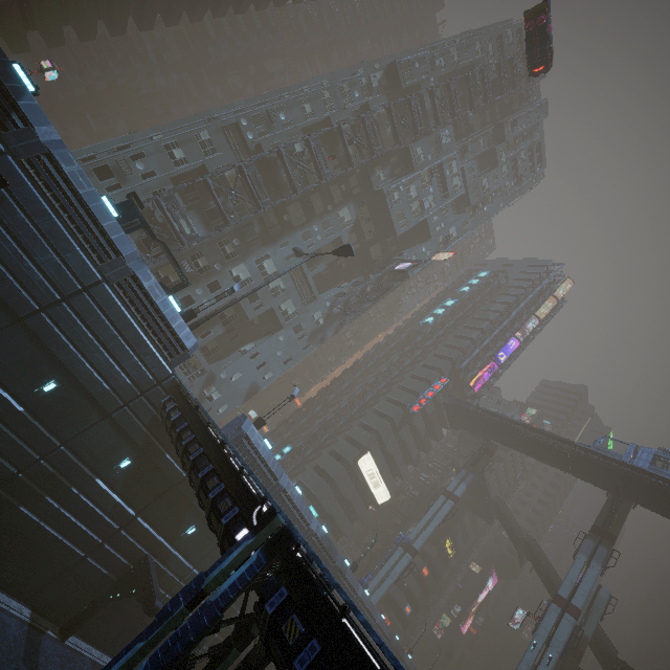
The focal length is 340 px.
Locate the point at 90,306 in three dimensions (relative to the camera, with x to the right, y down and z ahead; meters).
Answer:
(-11.94, -1.41, 16.36)

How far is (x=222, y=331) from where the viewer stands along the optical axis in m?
36.2

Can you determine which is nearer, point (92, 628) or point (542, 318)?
point (92, 628)

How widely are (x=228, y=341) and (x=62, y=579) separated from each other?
2524 cm

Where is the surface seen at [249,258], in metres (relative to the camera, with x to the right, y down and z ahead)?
(-8.91, -8.04, 35.00)

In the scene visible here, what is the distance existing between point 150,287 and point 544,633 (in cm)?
4530

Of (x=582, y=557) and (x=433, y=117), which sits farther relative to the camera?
(x=433, y=117)

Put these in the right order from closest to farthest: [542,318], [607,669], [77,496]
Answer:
[77,496], [607,669], [542,318]

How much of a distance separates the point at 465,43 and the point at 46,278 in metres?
59.6

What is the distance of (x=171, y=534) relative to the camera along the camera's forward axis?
20.9 m

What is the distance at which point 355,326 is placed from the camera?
76.4 m

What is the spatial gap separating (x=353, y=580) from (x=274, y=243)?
116ft

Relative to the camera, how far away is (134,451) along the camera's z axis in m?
18.8

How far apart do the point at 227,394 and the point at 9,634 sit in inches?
881

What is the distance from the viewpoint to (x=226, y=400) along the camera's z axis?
36.3 meters

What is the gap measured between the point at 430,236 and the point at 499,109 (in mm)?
28372

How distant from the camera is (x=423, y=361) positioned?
186 feet

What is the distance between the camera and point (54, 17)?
2867cm

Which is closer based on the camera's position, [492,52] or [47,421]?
[47,421]

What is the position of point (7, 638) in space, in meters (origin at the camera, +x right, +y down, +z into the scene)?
(-14.78, 13.69, 15.13)

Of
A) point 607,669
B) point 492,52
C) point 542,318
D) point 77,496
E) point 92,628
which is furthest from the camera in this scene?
point 542,318

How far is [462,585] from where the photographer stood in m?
69.9

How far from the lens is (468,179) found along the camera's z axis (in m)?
50.9
